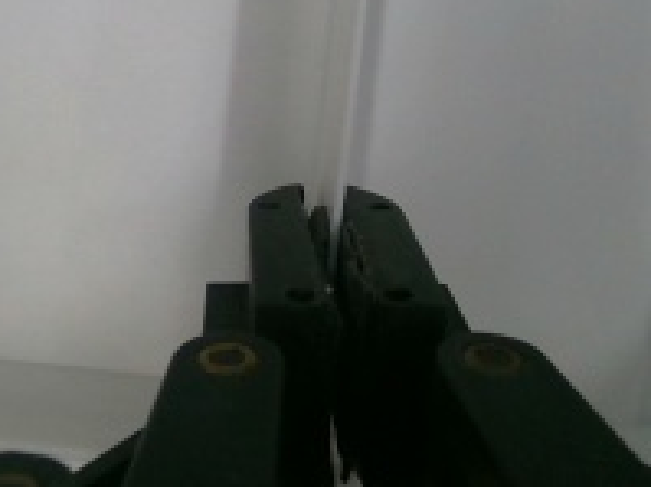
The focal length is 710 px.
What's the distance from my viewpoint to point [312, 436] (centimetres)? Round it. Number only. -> 8
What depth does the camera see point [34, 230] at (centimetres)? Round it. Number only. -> 16
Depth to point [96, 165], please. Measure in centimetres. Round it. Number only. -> 16
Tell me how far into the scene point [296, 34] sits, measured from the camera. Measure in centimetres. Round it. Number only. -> 17
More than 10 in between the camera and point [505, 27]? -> No.
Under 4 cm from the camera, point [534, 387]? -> No.
